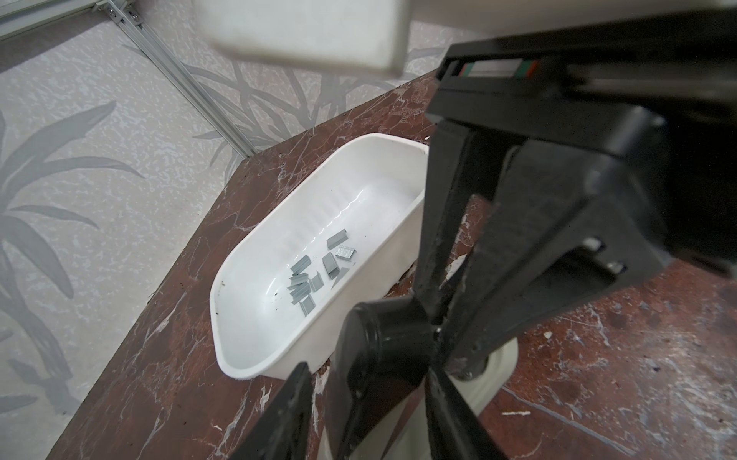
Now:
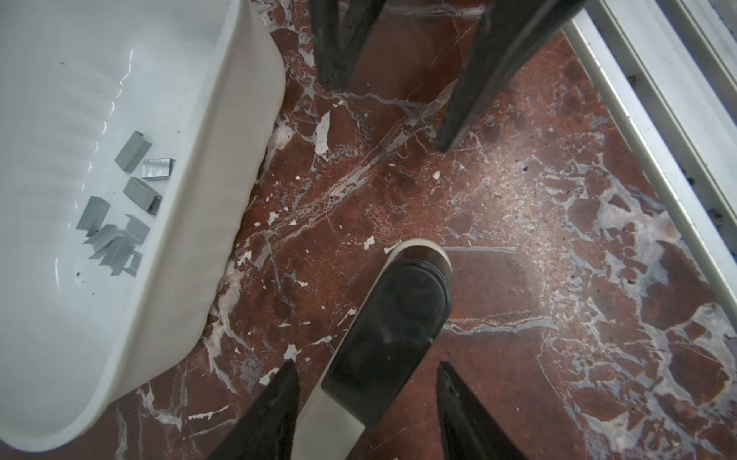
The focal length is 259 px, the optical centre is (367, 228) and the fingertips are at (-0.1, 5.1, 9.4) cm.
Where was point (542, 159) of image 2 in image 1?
[681, 368]
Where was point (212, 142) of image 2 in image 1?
[387, 248]
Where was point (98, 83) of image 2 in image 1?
[339, 201]
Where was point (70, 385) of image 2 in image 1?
[245, 353]
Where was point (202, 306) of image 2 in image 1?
[330, 347]
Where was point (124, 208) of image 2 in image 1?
[317, 267]
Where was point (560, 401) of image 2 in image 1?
out of view
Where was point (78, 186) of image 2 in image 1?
[303, 247]
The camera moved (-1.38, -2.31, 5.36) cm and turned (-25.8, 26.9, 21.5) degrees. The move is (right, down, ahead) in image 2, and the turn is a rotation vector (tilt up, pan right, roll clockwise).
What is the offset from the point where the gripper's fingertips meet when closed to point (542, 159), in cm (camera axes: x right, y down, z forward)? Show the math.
Match in image 1: (681, 368)
Lens distortion: small
Without the rotation = (681, 368) rotated by (25.8, -26.9, -21.5) degrees = (476, 157)
Shift in x = 476 − 542 = -66 px
Pixels from centre = 476 − 367 = 109 px
Depth = (focal length × move right − pixels from centre × move ahead) ÷ shift = (259 × (-1.38) − 109 × 5.36) ÷ (-66) = (-357.42 − 584.24) ÷ (-66) = -941.66 ÷ (-66) = 14.3 cm
Right of the camera ≈ 9.7 cm
Down from the camera ≈ -3.6 cm
From the fingertips = (right, down, depth) − fingertips = (9.7, -3.6, 14.3) − (-0.1, 5.1, 9.4) = (9.8, -8.7, 4.9) cm
Is that point where the fingertips would close? no
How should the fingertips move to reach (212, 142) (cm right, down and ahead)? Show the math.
Match in image 1: (387, 248)
Lens distortion: small
Without the rotation = (387, 248) rotated by (25.8, -26.9, -21.5) degrees = (240, 140)
Shift in x = 240 − 212 = 28 px
Pixels from centre = 240 − 367 = -127 px
Depth = (focal length × move right − pixels from centre × move ahead) ÷ shift = (259 × (-1.38) − (-127) × 5.36) ÷ 28 = (-357.42 − (-680.72)) ÷ 28 = 323.3 ÷ 28 = 11.5 cm
Right of the camera ≈ -6.8 cm
Down from the camera ≈ -3.6 cm
From the fingertips = (right, down, depth) − fingertips = (-6.8, -3.6, 11.5) − (-0.1, 5.1, 9.4) = (-6.7, -8.7, 2.1) cm
Is that point where the fingertips would close? no
